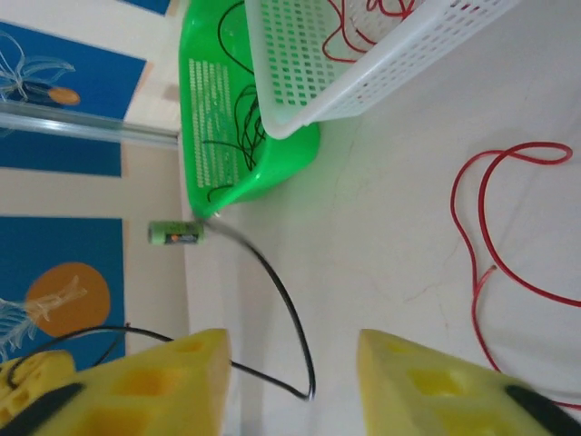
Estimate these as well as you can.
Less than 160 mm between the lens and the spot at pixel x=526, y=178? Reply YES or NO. NO
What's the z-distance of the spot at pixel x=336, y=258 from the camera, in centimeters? That's 42.5 cm.
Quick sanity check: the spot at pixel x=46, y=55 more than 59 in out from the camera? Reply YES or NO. NO
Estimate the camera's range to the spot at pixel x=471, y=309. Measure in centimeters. Roughly 29.0 cm from the viewpoint.
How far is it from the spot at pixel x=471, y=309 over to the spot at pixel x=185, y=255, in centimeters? Around 70.1 cm, point to point.
